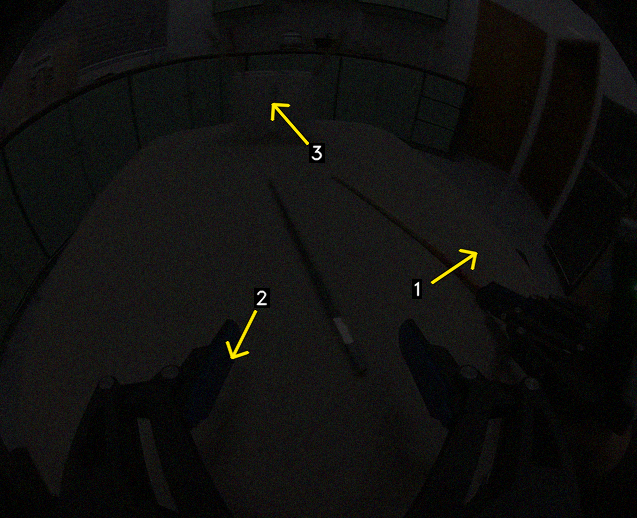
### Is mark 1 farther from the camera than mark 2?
Yes

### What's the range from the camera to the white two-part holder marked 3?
35.6 centimeters

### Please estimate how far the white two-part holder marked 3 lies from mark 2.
40.7 centimeters

